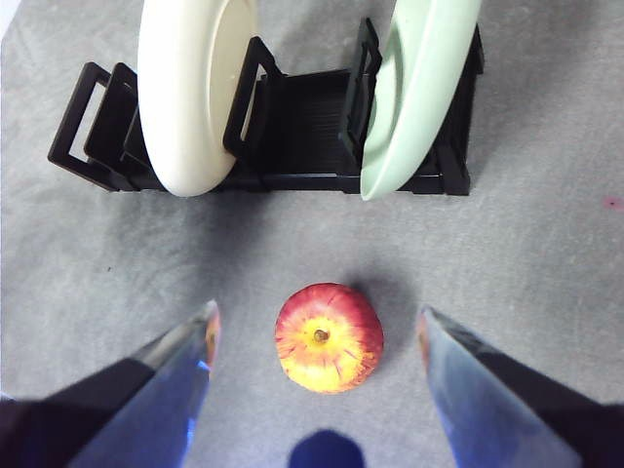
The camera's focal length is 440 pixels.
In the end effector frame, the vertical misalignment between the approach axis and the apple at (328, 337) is 3.5 inches down.
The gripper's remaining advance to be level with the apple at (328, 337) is 4.6 inches.
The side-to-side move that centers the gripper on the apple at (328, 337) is 0.2 inches to the right.
